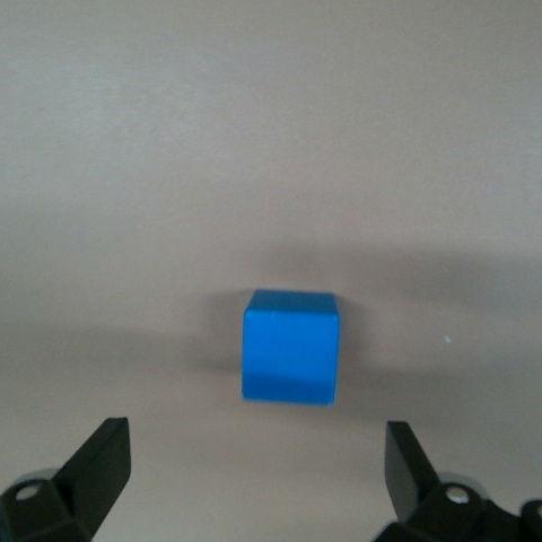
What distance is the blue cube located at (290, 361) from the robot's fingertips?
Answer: Distance is 0.063 meters.
